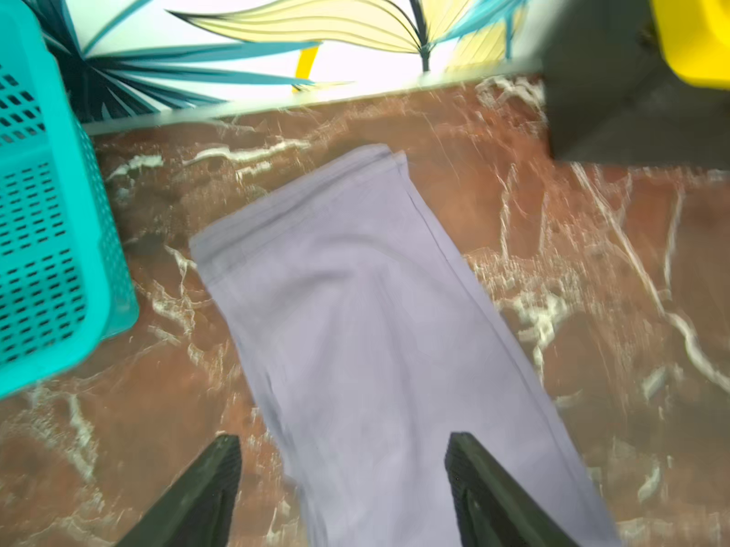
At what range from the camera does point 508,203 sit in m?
0.346

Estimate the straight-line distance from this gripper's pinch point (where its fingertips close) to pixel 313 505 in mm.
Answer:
215

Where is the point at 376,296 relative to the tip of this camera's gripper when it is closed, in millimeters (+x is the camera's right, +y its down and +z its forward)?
(17, -29, 207)

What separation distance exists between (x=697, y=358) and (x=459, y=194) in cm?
28.3

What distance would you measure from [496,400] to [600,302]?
0.151 metres

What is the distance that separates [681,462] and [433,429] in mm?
240

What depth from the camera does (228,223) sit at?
0.298 metres

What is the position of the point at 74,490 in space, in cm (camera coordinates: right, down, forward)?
(-24.1, 16.8, 23.5)

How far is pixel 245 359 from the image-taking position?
27.4 centimetres

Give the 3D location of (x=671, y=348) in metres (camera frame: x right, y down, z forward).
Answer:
(0.309, 0.071, 0.335)

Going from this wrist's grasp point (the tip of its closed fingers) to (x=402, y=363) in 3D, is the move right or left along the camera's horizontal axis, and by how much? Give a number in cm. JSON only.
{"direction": "right", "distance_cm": 4.1}

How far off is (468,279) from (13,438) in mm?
427

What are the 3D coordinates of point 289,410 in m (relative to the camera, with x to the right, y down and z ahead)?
(-0.068, 0.115, 0.271)

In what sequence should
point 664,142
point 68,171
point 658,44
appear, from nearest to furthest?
point 68,171, point 658,44, point 664,142

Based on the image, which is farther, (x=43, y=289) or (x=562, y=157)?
(x=562, y=157)

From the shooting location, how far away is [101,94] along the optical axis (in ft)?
0.954

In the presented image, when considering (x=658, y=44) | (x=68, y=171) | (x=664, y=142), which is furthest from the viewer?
(x=664, y=142)

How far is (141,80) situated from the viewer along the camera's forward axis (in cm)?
29.3

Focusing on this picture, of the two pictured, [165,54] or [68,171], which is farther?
[165,54]

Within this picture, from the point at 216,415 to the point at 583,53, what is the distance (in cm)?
50.0

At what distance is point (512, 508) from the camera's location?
0.216 ft

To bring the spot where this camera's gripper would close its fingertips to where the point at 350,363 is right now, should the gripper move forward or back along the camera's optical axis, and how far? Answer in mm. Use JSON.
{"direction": "forward", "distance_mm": 190}

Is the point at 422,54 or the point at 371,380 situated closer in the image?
the point at 371,380

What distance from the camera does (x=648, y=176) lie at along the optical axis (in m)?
0.378

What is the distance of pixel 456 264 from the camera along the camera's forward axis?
321 millimetres

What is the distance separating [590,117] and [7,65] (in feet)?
1.755

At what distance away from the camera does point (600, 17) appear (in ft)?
1.045
